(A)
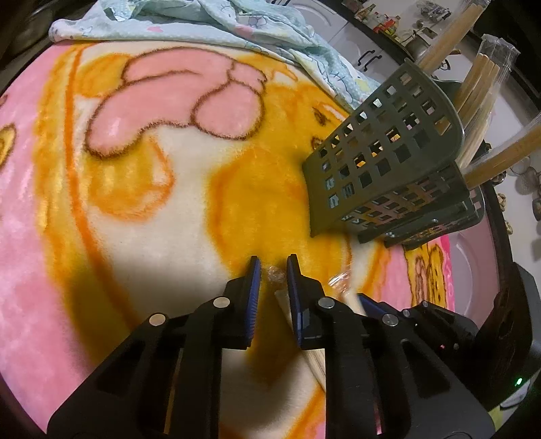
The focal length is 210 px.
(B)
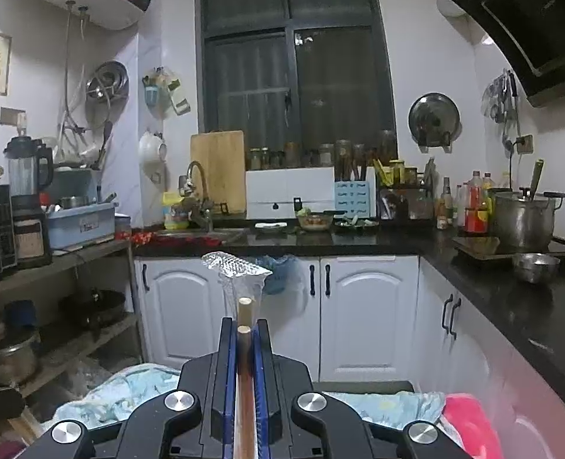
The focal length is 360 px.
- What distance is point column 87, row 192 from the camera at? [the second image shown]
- I'd say 145.9 centimeters.
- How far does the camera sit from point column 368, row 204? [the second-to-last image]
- Roughly 11.4 centimeters.
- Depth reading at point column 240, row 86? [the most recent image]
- It's roughly 213.9 centimeters from the lens.
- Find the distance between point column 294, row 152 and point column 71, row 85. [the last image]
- Straight line: 127.7 centimeters.
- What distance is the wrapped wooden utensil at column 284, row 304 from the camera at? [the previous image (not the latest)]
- Its depth is about 11.5 centimeters.
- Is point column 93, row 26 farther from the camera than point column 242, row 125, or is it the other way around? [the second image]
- Point column 242, row 125, I'd say.
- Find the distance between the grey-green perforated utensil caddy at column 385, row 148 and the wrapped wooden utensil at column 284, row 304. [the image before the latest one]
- My estimate is 10.7 centimeters.
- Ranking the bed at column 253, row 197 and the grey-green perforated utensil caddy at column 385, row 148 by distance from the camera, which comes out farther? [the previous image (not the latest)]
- the bed
